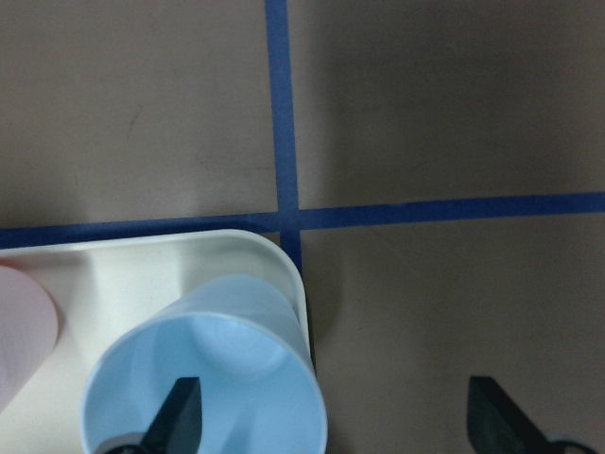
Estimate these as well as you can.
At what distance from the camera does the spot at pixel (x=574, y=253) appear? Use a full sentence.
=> The range from the camera to the spot at pixel (x=574, y=253) is 21.4cm.
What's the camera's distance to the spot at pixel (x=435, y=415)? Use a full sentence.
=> By my estimate, the spot at pixel (x=435, y=415) is 22.8cm from the camera.
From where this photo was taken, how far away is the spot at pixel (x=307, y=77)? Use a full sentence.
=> The spot at pixel (x=307, y=77) lies at roughly 19.8cm from the camera.
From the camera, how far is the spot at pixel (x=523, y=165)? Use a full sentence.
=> From the viewpoint of this photo, the spot at pixel (x=523, y=165) is 20.6cm away.
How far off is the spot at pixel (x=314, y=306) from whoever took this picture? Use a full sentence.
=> Looking through the camera, the spot at pixel (x=314, y=306) is about 21.8cm away.
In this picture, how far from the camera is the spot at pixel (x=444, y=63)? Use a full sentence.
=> The z-distance from the camera to the spot at pixel (x=444, y=63) is 19.8cm.
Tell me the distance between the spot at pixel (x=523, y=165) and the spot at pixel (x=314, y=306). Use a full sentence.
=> The spot at pixel (x=523, y=165) and the spot at pixel (x=314, y=306) sit about 12.0cm from each other.
